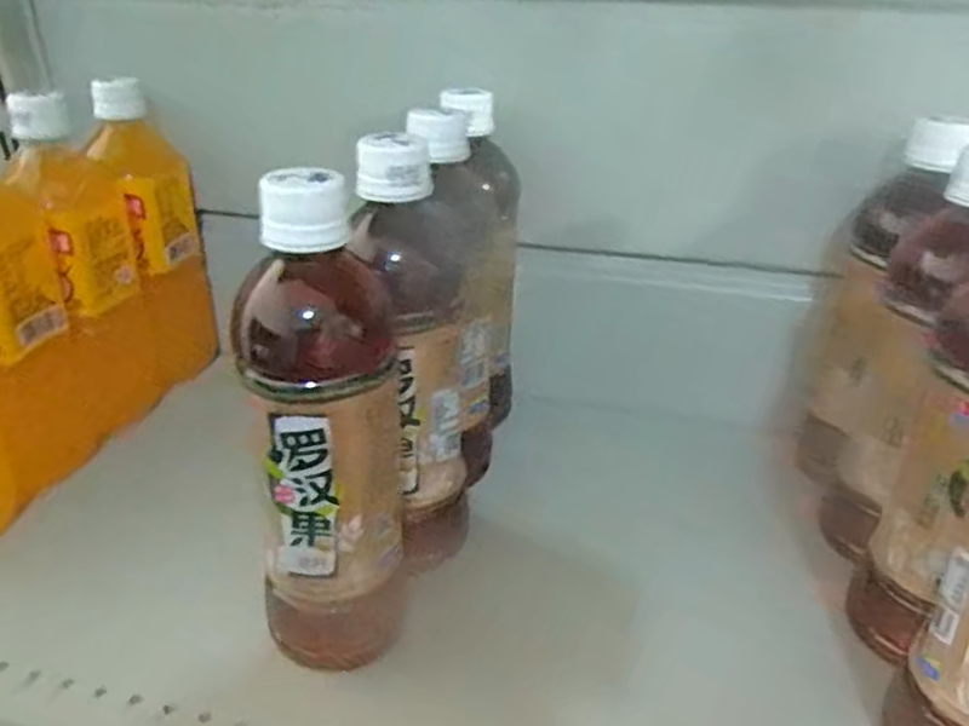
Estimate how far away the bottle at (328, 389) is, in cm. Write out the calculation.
Endpoints: (289, 167), (357, 668)
Real span ≈ 21.0 cm
Span in the image = sqrt((357 - 289)^2 + (668 - 167)^2) = 506 px
Focal length ≈ 800 px
Depth = focal length * real span / span in the image = 800 * 21.0 / 506 = 33.2 cm
